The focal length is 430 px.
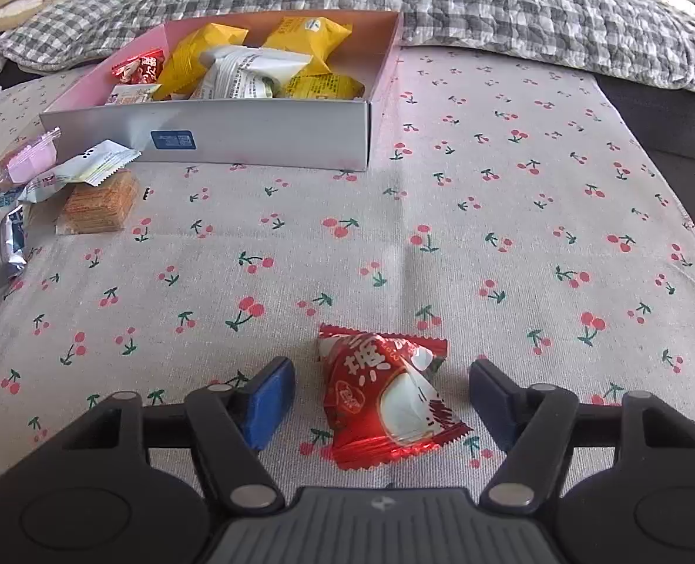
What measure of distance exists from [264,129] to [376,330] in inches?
5.34

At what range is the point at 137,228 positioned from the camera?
0.741 ft

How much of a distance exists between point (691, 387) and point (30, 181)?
0.400 metres

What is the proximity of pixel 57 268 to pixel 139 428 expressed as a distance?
0.613 ft

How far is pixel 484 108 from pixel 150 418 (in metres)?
0.303

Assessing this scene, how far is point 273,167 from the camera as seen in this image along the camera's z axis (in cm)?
25.5

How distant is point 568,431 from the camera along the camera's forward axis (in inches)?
2.88

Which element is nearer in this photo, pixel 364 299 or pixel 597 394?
pixel 597 394

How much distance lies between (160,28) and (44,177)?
248 mm

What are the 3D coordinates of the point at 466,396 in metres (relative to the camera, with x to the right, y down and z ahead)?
(0.044, 0.043, 0.156)

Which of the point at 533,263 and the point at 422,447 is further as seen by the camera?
the point at 533,263

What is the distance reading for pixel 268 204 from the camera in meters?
0.232

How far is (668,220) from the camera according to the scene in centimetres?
21.7

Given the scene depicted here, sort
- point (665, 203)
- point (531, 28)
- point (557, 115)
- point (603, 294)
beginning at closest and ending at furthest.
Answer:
point (603, 294) → point (665, 203) → point (557, 115) → point (531, 28)

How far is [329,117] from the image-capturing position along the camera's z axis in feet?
0.738

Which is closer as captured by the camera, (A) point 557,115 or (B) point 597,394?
(B) point 597,394

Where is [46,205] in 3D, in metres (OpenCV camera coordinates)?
(-0.212, -0.051, 0.250)

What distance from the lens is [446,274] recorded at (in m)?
0.195

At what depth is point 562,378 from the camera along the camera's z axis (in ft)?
0.517

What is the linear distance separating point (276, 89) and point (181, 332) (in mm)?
167

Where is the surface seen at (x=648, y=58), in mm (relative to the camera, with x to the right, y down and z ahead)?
(305, -229, 325)

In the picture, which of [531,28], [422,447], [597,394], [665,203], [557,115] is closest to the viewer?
[422,447]

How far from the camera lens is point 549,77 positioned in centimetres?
34.4
